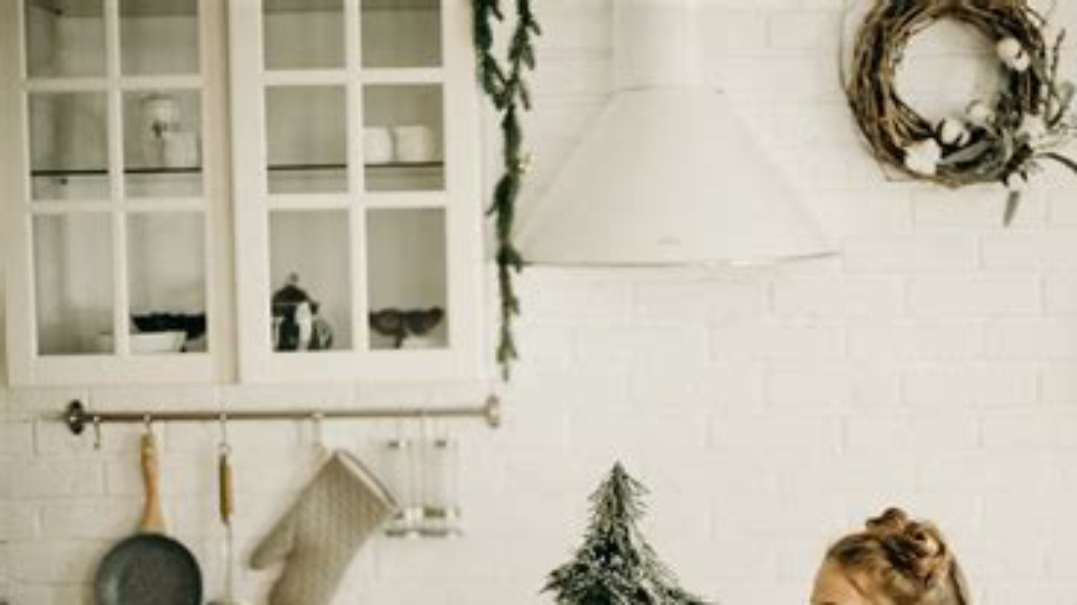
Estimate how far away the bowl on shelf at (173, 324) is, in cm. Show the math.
Endpoints: (131, 324), (207, 325)
Actual span ~ 14.6 cm
Span in pixels = sqrt((207 - 131)**2 + (325 - 324)**2) = 76 px
Focal length ~ 1810 px
Distance from the camera = focal length * actual span / span in pixels = 1810 * 14.6 / 76 = 347.7 cm
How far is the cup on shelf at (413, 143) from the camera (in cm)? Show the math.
Endpoints: (393, 143), (435, 143)
Actual span ~ 7.9 cm
Span in pixels = 435 - 393 = 42 px
Distance from the camera = focal length * actual span / span in pixels = 1810 * 7.9 / 42 = 340.5 cm
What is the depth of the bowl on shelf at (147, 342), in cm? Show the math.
Endpoints: (97, 343), (187, 341)
Actual span ~ 17.3 cm
Span in pixels = sqrt((187 - 97)**2 + (343 - 341)**2) = 90 px
Distance from the camera = focal length * actual span / span in pixels = 1810 * 17.3 / 90 = 347.9 cm
